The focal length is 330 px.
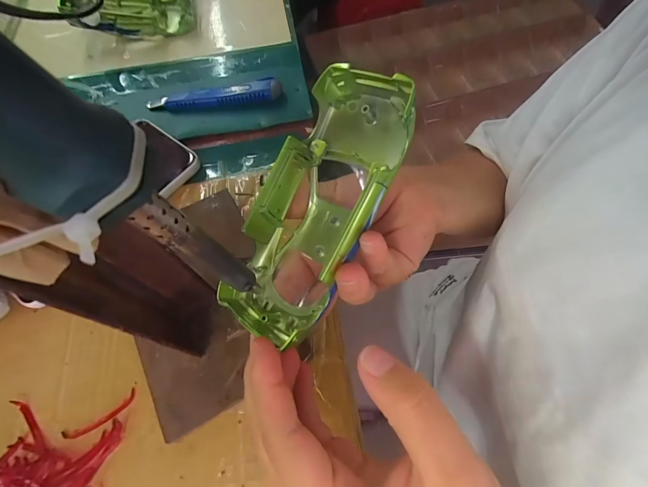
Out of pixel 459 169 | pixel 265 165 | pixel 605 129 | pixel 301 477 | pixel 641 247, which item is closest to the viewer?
pixel 301 477

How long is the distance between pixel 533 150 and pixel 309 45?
660 mm

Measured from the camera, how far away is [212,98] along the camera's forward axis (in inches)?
12.61

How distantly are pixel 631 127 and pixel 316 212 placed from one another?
0.171 meters

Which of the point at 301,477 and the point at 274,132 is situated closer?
the point at 301,477

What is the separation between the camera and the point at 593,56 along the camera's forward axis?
219 millimetres

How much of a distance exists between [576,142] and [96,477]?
35.2 centimetres

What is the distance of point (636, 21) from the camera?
7.85 inches

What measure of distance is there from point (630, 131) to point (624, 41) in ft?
0.235

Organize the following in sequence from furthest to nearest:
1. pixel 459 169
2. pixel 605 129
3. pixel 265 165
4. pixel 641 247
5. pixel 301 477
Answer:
pixel 265 165, pixel 459 169, pixel 605 129, pixel 641 247, pixel 301 477

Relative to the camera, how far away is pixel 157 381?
213 millimetres

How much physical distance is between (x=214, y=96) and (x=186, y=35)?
0.380 feet

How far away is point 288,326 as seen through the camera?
0.172 meters

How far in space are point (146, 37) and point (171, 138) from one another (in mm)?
163

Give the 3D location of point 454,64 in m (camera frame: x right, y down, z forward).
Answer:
(0.288, -0.396, 0.740)

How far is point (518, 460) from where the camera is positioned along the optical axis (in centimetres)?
18.5

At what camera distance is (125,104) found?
338mm

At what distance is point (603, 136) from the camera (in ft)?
0.613

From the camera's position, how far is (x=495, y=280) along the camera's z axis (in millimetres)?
214

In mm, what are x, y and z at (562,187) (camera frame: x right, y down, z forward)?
(142, -33, 198)

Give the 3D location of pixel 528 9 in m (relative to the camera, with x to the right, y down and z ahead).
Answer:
(0.504, -0.577, 0.825)

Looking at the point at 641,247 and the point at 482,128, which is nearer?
the point at 641,247

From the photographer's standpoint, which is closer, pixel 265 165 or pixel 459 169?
pixel 459 169
